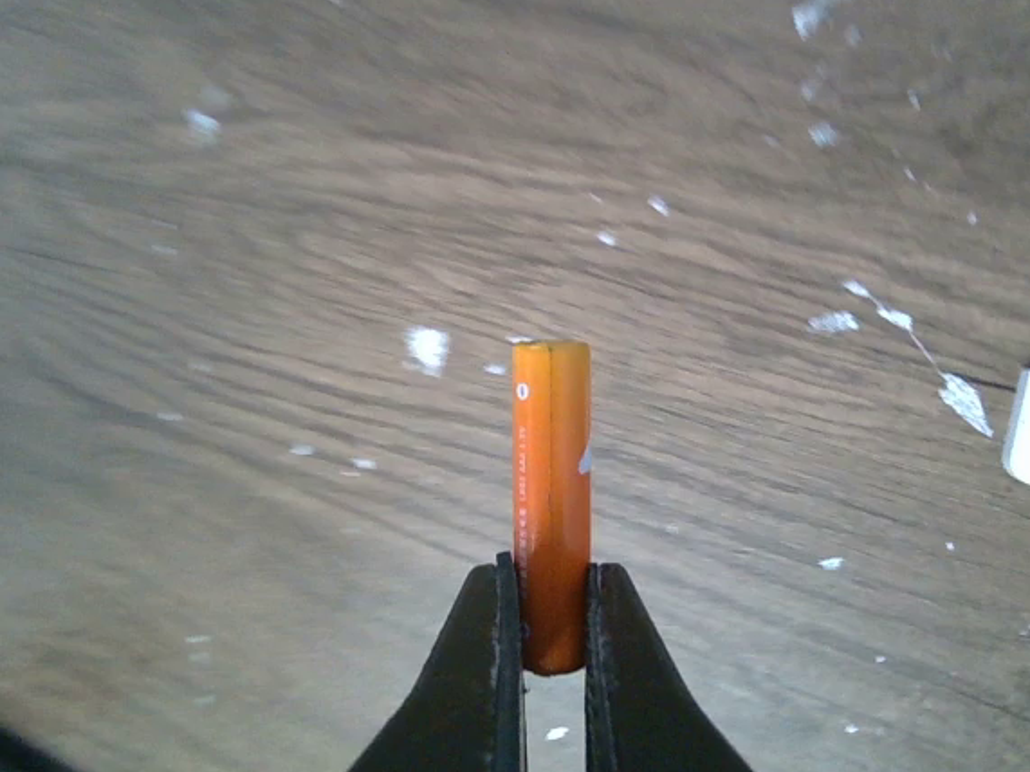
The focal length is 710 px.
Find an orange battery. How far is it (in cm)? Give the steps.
Pixel: (551, 370)
Opposite edges: (551, 341), (551, 673)
Apparent span = 673 - 341 = 332 px
True span ~ 4.2 cm
Depth = focal length * true span / apparent span = 710 * 4.2 / 332 = 9.0 cm
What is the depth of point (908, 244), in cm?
24.1
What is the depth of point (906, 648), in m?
0.239
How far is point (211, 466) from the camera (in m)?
0.328
